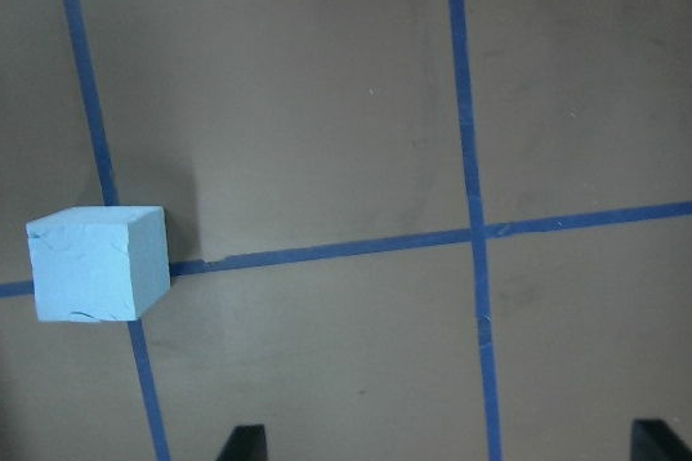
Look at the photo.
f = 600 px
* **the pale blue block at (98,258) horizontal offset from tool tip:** 0.19 m left
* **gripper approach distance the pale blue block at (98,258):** 0.19 m
